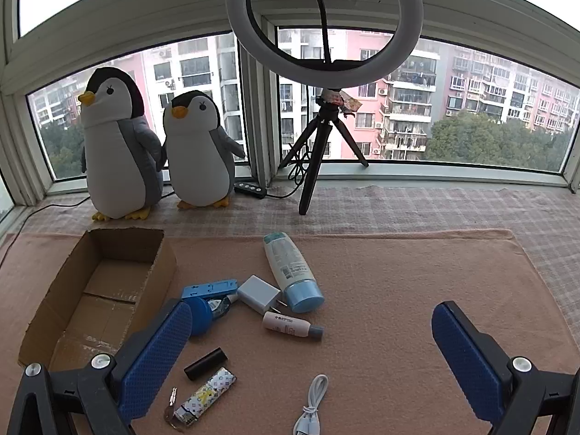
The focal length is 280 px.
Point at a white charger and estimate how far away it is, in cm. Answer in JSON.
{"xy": [259, 294], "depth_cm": 33.2}
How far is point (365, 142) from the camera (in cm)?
58.4
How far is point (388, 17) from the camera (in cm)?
37.4
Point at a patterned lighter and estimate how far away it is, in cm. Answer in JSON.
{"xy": [200, 401], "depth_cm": 23.1}
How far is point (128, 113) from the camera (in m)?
0.411
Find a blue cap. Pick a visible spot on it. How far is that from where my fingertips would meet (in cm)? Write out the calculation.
Where the fingertips would meet: at (313, 296), depth ≈ 12.9 cm
Blue cap: at (303, 297), depth ≈ 32.4 cm
Forward = object depth − fingertip depth = 32.4 − 12.9 = 19.5 cm
Right of the fingertips ≈ -1.0 cm
Down from the fingertips ≈ 5.6 cm
Total distance = √(forward² + right² + down²) = √(19.5² + (-1.0)² + 5.6²) = 20.3 cm
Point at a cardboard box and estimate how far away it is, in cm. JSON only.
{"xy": [108, 289], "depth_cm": 34.0}
